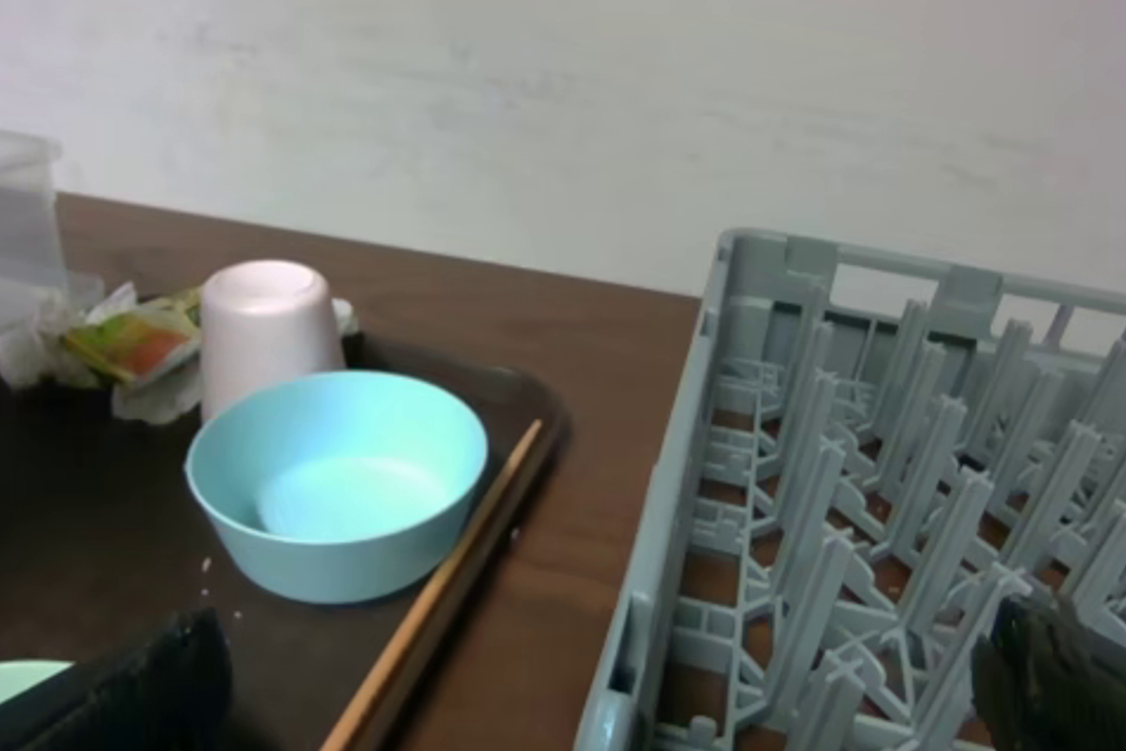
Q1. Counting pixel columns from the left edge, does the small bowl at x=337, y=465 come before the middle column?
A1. yes

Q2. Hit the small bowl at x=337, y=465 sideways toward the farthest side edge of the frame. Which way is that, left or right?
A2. right

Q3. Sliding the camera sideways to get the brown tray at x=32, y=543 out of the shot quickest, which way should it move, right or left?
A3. right

